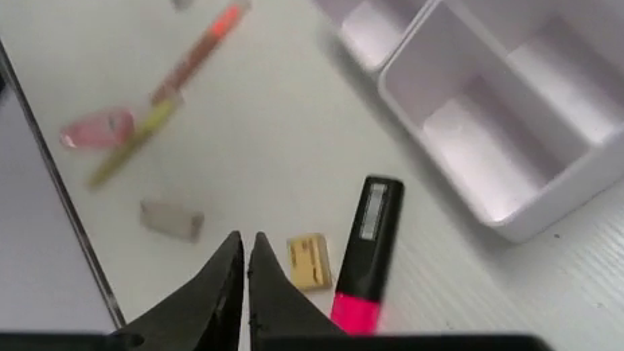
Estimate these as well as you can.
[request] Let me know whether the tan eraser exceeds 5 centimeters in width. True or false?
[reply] False
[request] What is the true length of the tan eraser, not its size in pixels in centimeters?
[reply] It comes to about 3.6 centimeters.
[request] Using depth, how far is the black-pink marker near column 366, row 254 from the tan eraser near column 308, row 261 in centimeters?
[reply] Just about 4.0 centimeters.
